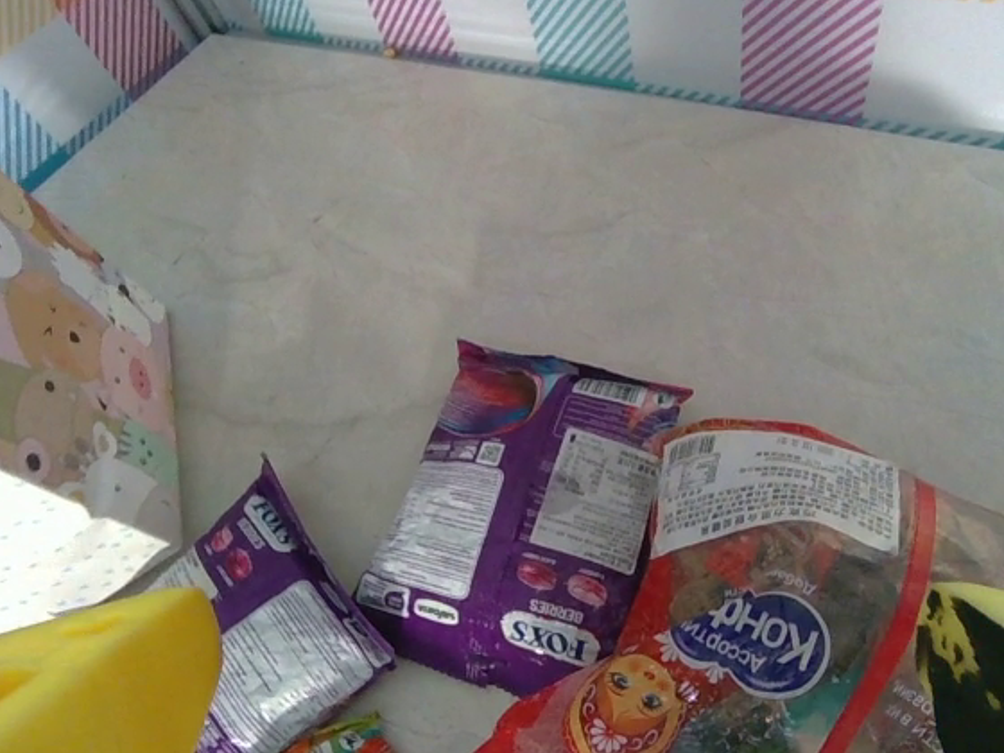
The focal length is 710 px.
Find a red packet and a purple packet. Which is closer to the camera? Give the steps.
Red packet: at (796, 624), depth: about 21.8 cm
Purple packet: at (527, 517), depth: about 33.0 cm
Depths: 21.8 < 33.0
Answer: red packet
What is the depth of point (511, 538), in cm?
32.4
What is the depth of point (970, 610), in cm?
8.1
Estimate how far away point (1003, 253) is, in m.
0.39
